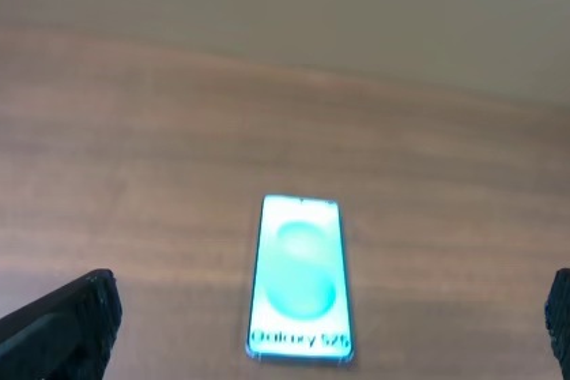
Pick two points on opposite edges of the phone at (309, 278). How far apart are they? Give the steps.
True size ≈ 6.7 cm
Opposite edges: (255, 275), (346, 280)
Apparent size = √((346 − 255)² + (280 − 275)²) = 91 px
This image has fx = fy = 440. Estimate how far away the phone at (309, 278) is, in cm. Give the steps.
Depth = focal length × true size ÷ apparent size = 440 × 6.7 ÷ 91 = 32.4 cm
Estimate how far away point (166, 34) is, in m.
0.595
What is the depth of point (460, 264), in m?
0.380
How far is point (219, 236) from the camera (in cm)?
34.9
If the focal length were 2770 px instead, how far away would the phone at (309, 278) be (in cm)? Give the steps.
Depth = focal length × true size ÷ apparent size = 2770 × 6.7 ÷ 91 = 203.9 cm
